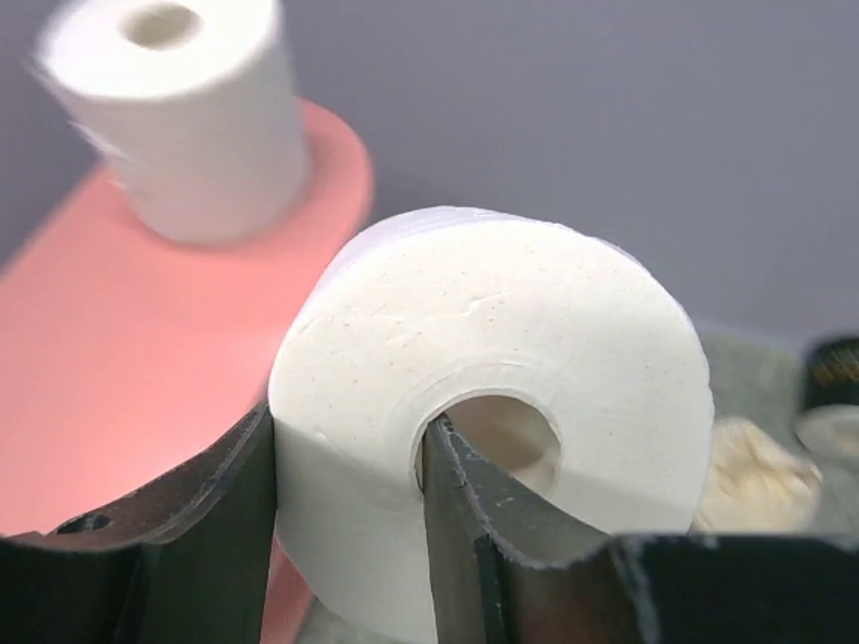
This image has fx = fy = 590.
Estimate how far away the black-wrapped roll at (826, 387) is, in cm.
63.6
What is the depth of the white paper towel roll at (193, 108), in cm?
28.8
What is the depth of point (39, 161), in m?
0.420
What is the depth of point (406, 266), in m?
0.124
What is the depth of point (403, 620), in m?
0.151
